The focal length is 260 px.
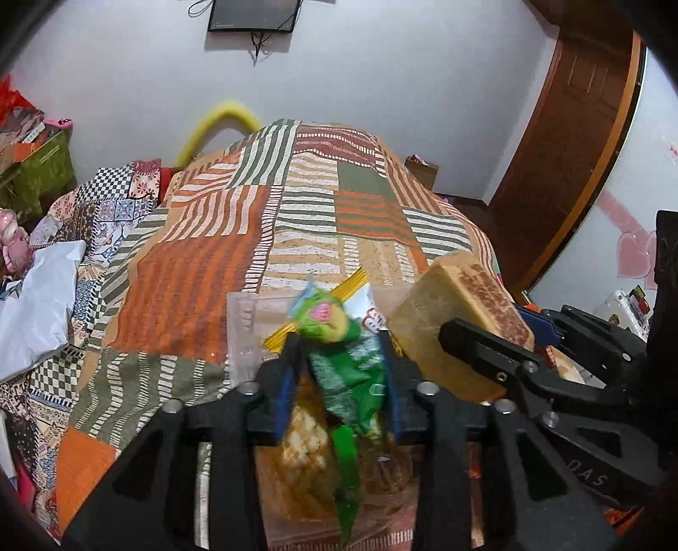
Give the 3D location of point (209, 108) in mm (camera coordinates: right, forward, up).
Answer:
(-658, 993, 828)

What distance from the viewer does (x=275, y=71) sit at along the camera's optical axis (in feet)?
3.174

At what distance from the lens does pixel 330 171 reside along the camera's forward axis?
1.398 feet

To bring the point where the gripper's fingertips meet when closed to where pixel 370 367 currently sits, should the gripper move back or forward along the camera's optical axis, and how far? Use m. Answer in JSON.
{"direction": "back", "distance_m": 0.029}

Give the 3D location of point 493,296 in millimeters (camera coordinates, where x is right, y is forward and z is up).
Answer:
(78, 116, -12)

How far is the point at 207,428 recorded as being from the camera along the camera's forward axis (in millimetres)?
60

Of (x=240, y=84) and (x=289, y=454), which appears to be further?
(x=240, y=84)

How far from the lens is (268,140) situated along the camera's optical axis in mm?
469

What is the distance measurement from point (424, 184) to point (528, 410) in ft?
5.005

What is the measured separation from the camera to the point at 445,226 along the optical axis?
1.354 feet

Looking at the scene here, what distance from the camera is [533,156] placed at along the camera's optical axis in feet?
4.942

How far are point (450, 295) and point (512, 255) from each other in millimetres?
2133

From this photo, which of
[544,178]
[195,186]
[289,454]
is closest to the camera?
[289,454]

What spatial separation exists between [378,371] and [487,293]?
6.7cm

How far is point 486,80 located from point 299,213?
1868 millimetres

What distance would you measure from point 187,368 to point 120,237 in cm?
61.7

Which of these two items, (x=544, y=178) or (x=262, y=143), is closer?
(x=262, y=143)

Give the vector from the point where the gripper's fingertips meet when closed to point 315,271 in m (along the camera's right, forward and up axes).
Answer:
(-0.025, 0.132, 0.037)

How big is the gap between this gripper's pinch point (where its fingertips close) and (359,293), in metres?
0.029

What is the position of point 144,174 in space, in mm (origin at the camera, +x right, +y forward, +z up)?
(-603, 590, 305)

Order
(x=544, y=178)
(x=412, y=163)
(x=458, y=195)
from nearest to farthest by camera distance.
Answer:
(x=412, y=163) < (x=544, y=178) < (x=458, y=195)

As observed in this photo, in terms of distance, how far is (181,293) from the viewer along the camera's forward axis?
9.33 inches

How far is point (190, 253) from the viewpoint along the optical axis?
0.283m

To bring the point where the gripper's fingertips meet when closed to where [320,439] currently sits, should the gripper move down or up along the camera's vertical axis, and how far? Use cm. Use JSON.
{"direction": "down", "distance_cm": 4.4}

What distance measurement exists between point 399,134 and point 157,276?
159.5cm

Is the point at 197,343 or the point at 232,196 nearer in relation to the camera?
the point at 197,343

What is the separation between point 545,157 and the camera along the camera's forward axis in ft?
4.599
